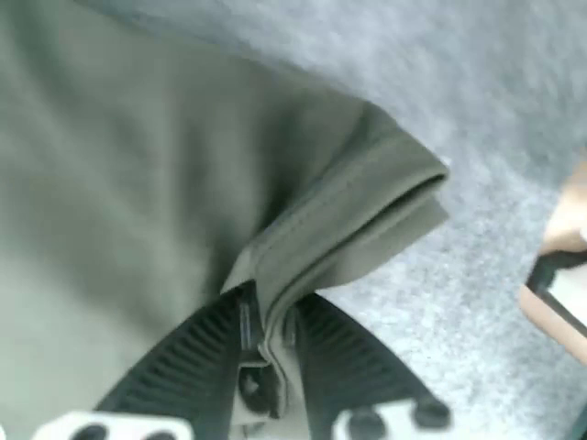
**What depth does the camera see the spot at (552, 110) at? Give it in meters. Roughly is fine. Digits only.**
0.13

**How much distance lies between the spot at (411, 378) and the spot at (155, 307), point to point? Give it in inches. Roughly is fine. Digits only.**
4

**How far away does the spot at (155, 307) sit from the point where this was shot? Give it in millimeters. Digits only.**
147

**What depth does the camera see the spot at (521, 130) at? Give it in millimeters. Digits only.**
132

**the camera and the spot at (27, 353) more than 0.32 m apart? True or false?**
False.

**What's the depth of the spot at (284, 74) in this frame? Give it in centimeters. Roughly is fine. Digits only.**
12

